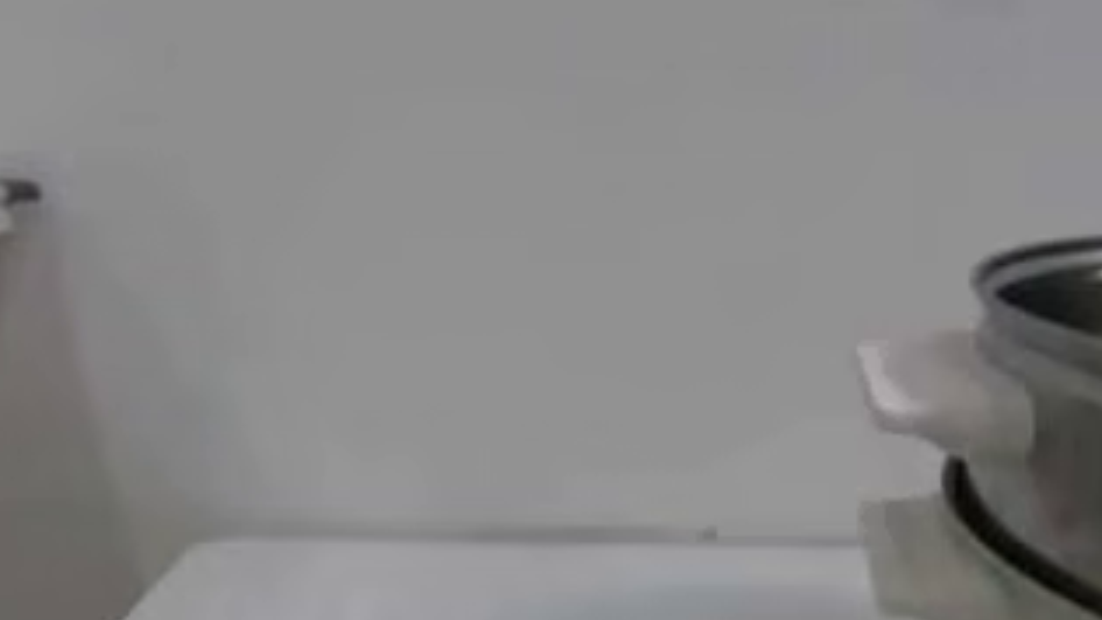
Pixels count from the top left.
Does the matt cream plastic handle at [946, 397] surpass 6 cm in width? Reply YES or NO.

NO.

